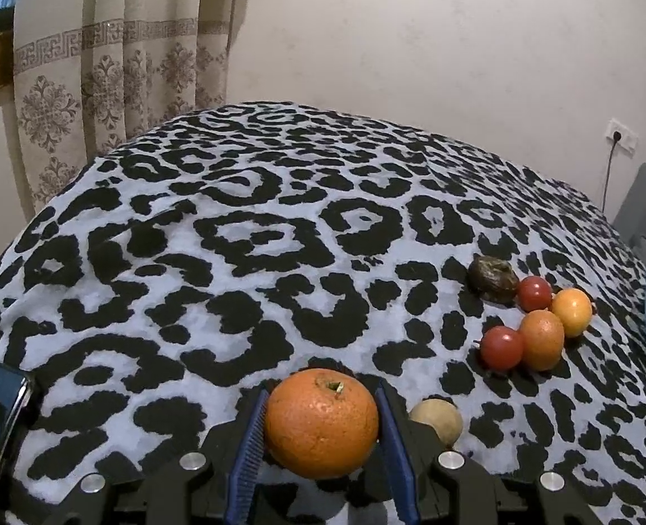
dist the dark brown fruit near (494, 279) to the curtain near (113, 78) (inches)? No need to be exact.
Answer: 26in
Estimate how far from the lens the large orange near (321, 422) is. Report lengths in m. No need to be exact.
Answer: 0.09m
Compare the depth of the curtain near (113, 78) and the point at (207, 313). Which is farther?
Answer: the curtain near (113, 78)
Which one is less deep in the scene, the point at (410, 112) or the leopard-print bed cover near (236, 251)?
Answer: the leopard-print bed cover near (236, 251)
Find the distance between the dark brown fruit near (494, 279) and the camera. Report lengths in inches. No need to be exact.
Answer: 9in
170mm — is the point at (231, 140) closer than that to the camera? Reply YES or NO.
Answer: NO
